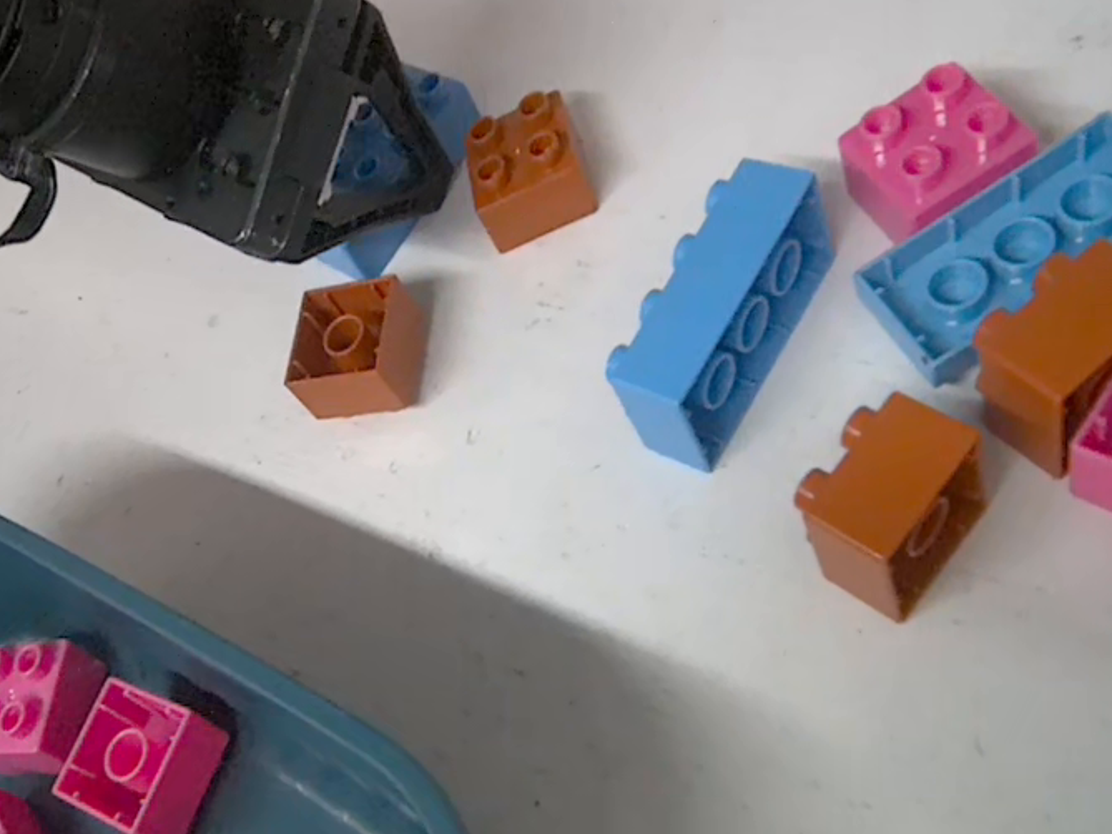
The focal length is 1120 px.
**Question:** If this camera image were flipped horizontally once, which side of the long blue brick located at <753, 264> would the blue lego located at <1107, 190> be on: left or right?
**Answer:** left

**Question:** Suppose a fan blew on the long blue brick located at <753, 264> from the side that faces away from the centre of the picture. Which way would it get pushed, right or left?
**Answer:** left

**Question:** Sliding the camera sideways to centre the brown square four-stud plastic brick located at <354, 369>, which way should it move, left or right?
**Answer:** left

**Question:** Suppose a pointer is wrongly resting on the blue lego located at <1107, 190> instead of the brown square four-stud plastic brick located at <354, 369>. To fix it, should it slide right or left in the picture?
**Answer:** left

